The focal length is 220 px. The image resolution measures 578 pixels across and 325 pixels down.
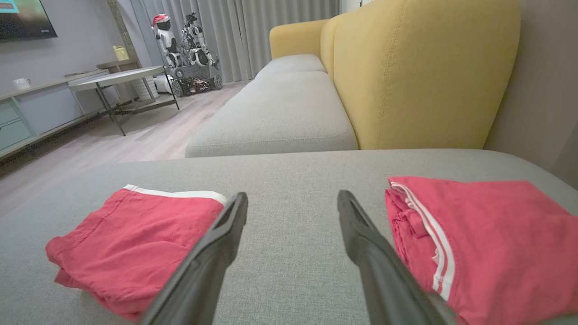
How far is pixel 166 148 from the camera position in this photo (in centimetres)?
158.2

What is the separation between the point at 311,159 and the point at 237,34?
362.8 cm

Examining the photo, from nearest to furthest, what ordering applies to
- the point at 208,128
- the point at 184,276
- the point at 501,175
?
the point at 184,276
the point at 501,175
the point at 208,128

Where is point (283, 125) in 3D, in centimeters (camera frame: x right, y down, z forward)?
(-1.8, -17.4, 70.4)

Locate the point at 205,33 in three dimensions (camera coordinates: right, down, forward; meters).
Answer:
(-1.250, -2.190, 3.261)

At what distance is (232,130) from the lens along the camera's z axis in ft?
2.359

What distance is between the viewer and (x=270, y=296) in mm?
229

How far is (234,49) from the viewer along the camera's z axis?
11.127 feet

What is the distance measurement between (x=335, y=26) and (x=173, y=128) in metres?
1.517

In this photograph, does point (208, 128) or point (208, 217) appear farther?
point (208, 128)

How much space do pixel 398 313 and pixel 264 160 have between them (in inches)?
17.32

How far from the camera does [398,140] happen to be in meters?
0.578

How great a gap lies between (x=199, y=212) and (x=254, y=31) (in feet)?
12.307

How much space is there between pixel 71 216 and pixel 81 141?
2179 mm

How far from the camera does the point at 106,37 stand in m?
2.679

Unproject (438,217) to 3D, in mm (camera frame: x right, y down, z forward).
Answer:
(171, 42, 253)

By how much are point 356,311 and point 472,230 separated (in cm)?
15.1

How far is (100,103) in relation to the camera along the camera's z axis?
7.539ft

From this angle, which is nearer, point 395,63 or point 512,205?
point 512,205

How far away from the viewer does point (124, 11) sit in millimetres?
2908

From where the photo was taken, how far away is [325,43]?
183.7 cm

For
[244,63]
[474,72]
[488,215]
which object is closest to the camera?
[488,215]
